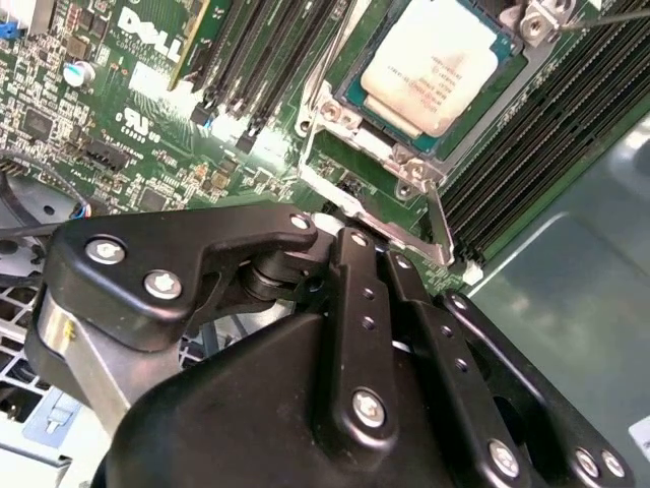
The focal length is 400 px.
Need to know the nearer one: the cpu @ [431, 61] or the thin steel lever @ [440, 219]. the cpu
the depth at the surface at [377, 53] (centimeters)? 15.7 centimeters
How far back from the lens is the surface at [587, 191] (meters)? 0.182 meters
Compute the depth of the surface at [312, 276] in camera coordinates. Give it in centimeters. 11.9 centimeters
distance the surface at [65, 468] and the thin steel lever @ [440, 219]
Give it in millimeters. 208 millimeters
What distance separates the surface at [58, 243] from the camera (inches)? 2.7 inches
